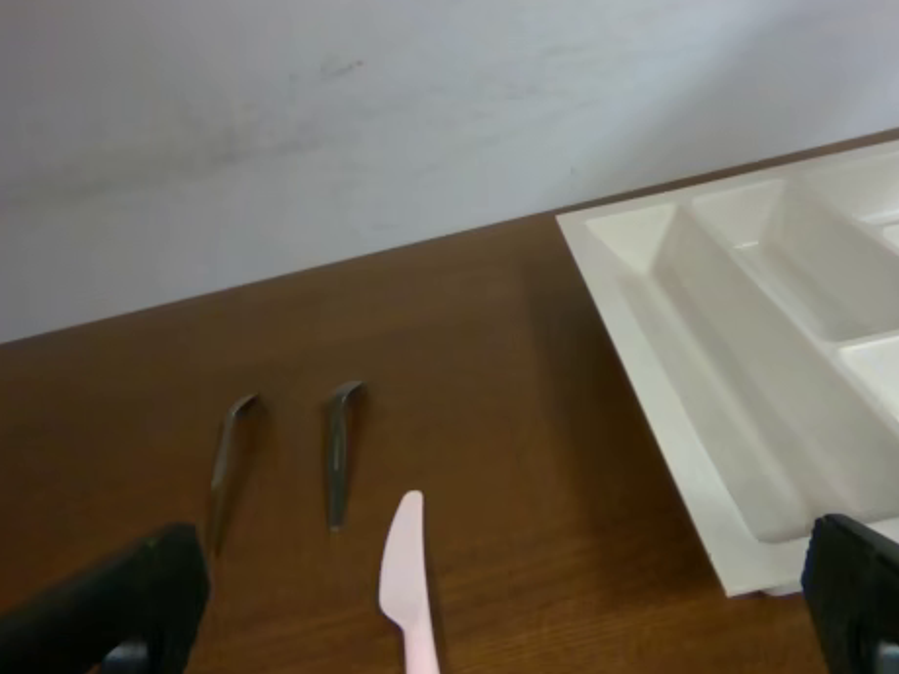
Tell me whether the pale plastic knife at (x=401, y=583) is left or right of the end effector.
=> left
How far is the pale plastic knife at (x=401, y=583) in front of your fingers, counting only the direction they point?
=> 0.139 m
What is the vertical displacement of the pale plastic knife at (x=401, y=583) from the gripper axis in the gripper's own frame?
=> down 0.161 m
